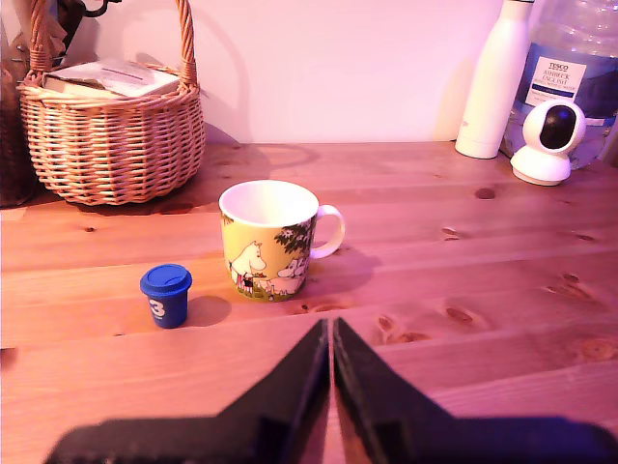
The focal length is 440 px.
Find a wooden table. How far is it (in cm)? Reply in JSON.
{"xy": [463, 280], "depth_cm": 42.1}
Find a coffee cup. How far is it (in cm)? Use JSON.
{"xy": [272, 240], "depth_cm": 33.5}
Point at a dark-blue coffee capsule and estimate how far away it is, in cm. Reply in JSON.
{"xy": [166, 295], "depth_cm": 31.2}
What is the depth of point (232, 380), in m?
0.301
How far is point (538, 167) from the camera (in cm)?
63.2
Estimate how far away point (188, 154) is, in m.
0.516
